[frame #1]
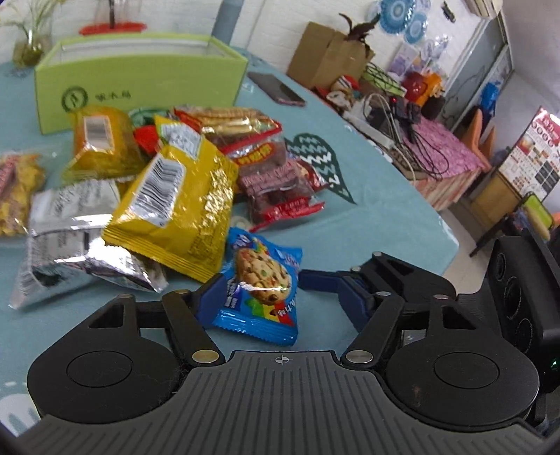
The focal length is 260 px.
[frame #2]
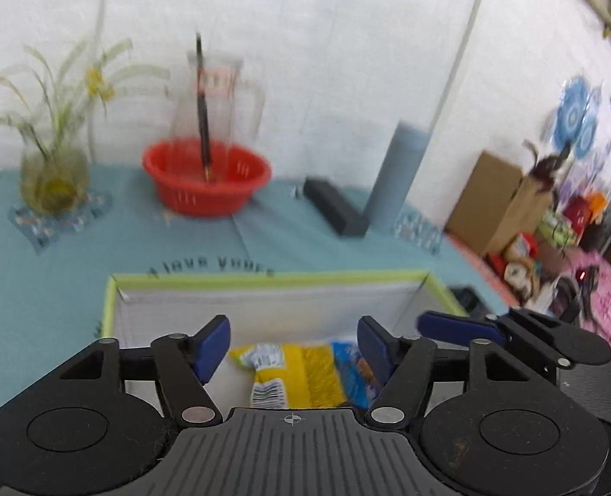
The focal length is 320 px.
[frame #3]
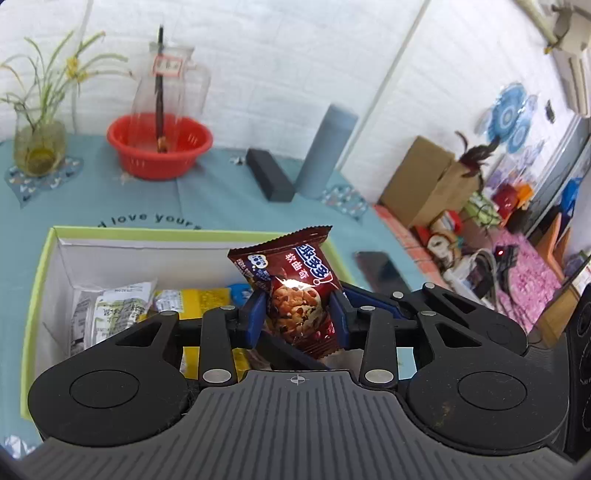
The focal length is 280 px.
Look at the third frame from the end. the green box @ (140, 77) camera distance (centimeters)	24.0
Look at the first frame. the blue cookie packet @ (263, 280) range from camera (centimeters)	17.2
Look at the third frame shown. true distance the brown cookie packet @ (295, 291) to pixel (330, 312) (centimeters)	2.1
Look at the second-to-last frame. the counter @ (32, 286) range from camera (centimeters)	24.1
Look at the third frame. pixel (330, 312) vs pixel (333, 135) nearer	pixel (330, 312)
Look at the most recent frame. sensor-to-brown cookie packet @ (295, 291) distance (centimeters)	14.0
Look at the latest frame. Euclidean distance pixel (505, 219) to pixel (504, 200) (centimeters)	16.9
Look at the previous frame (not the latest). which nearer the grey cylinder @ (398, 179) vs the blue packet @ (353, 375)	blue packet
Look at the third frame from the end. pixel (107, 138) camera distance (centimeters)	16.4
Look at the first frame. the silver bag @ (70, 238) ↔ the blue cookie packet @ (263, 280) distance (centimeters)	12.9
